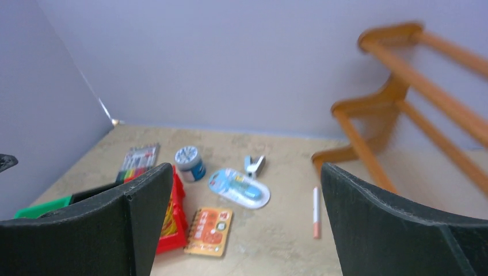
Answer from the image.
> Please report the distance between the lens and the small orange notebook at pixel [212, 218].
approx. 539 millimeters
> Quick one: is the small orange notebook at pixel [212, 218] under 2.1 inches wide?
no
